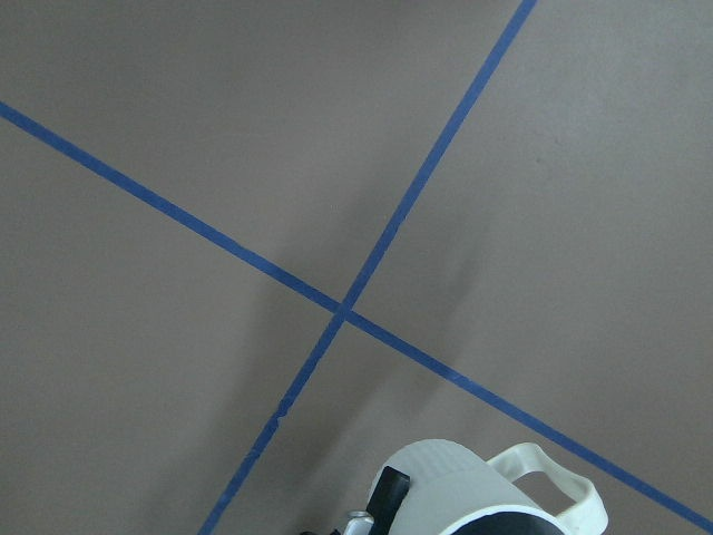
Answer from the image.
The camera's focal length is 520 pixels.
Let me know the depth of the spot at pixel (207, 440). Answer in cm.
Looks like 41.9 centimetres.

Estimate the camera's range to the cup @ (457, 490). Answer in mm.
Approximately 222 millimetres.

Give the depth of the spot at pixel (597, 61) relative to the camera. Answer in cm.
The spot at pixel (597, 61) sits about 40.8 centimetres away.

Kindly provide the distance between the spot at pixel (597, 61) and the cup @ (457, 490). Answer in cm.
My estimate is 35.1 centimetres.

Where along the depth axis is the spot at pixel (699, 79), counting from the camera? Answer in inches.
That's 16.3 inches.

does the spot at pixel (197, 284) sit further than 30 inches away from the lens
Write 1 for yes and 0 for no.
0

